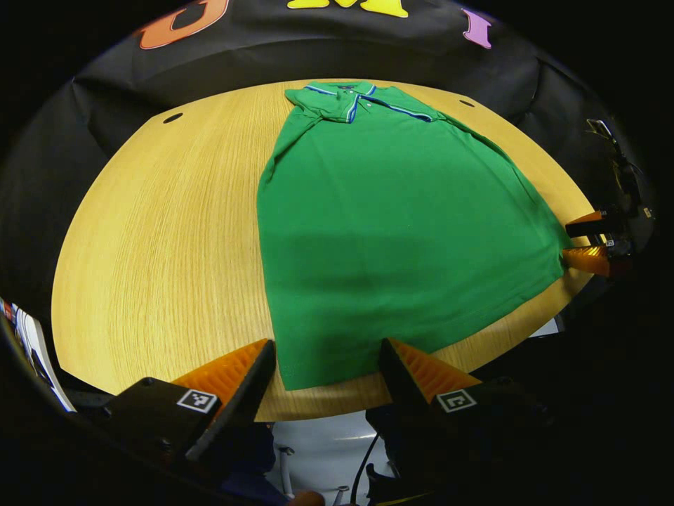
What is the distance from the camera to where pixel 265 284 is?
0.492 feet

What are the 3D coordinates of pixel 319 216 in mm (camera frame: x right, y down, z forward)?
(-14, -33, 178)

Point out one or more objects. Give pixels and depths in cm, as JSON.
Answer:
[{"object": "green shirt", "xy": [397, 232], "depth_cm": 17.4}, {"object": "round wooden tabletop", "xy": [166, 246], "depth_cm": 16.1}]

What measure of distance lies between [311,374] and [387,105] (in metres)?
0.454

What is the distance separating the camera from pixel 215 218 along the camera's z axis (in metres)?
0.177

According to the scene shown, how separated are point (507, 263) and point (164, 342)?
296mm

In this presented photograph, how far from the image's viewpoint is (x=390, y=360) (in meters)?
0.113

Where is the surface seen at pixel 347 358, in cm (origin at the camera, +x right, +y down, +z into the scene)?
(0.7, 7.6, 12.7)

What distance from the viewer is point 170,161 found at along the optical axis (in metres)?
0.234

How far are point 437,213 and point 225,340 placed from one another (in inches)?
8.16

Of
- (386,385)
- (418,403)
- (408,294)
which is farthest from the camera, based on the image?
(408,294)

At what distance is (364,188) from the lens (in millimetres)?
198

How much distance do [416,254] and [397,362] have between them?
92mm

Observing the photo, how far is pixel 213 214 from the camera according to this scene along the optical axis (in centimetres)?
17.9

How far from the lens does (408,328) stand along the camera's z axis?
138mm

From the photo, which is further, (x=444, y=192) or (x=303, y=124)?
(x=303, y=124)

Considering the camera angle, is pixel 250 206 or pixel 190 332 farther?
pixel 250 206

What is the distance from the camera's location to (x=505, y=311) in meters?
0.142
